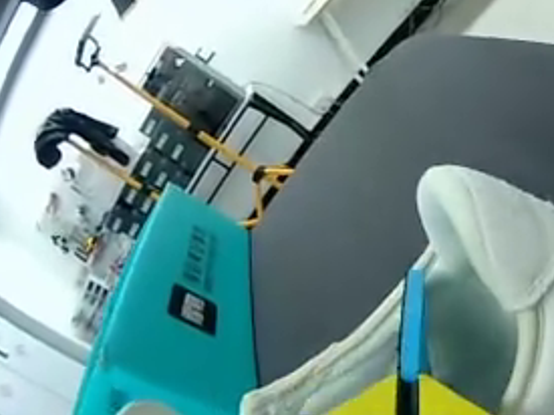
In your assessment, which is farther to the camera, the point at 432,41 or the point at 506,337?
the point at 432,41

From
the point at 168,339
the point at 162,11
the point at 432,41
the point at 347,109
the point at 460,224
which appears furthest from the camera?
the point at 162,11

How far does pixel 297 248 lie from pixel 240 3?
2730mm

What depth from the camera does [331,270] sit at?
0.385m

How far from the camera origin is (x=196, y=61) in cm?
260.4

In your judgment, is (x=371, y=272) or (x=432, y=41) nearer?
(x=371, y=272)

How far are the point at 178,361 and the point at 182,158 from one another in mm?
2535

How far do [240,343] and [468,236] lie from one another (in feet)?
1.245

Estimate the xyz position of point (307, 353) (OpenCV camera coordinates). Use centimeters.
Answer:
(2.2, 12.4, 34.8)

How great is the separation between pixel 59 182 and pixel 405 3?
3101mm

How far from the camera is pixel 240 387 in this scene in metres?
0.380

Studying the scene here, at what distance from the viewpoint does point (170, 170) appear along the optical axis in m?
2.810

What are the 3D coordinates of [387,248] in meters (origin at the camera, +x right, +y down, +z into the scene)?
(0.086, 0.032, 0.322)

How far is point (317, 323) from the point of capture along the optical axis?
0.358 meters

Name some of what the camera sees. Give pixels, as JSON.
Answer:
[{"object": "thin blue insole", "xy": [409, 319]}]

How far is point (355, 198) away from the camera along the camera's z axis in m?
0.423

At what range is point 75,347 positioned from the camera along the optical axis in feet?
10.234

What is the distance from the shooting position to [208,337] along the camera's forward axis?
0.418 metres
